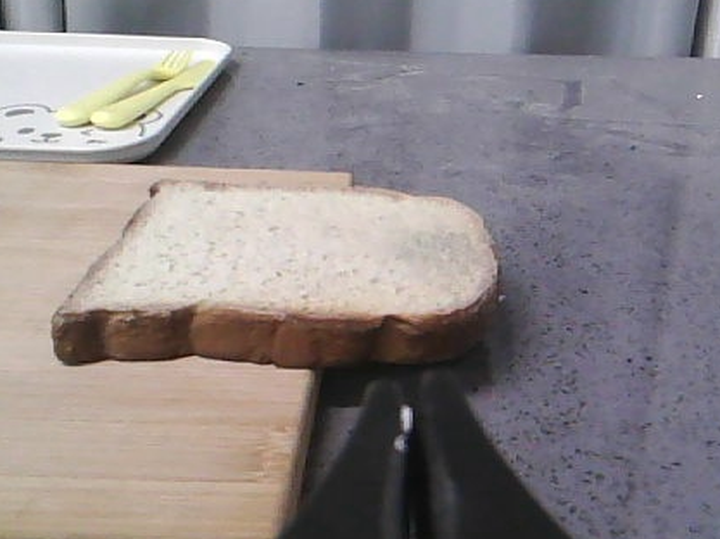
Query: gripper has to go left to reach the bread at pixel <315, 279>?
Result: yep
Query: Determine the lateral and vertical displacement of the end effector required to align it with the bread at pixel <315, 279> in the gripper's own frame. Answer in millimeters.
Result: 34 mm to the left, 51 mm down
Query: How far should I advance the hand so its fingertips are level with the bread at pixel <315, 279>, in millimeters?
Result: approximately 159 mm
